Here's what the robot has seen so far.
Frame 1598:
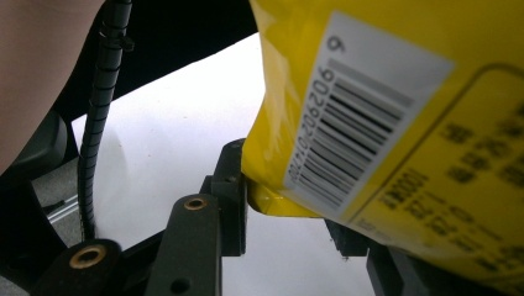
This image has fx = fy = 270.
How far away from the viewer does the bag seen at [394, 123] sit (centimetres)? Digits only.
4
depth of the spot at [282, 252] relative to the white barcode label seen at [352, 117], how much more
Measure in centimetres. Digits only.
15
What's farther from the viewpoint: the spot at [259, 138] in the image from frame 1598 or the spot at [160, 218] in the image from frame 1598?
spot at [160, 218] in the image from frame 1598
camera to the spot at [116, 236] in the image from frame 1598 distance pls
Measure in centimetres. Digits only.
23
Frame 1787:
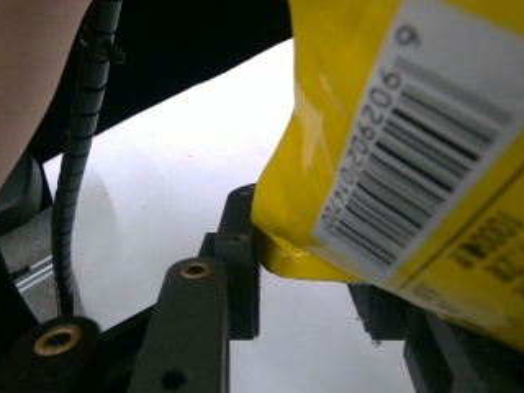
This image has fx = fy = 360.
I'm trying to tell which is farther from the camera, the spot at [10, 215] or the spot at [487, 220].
spot at [10, 215]
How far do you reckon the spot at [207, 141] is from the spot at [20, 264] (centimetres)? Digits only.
120
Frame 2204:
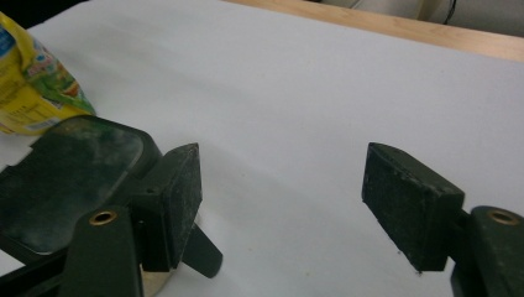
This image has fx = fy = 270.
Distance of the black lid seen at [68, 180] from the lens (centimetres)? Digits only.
13
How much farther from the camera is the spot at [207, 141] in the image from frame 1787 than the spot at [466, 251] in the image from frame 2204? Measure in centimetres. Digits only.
27
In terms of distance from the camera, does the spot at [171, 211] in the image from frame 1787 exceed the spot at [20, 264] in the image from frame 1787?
nope
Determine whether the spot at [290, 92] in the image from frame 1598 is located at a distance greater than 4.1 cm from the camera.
yep
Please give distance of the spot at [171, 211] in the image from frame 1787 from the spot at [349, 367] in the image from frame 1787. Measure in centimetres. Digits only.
17
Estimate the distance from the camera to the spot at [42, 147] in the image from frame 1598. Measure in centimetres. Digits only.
22
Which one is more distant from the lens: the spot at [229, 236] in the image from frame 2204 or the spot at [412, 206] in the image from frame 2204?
spot at [229, 236] in the image from frame 2204
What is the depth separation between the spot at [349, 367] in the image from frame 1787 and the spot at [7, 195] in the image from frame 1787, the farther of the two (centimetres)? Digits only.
5
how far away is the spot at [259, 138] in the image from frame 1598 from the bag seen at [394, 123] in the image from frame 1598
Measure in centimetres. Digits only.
4
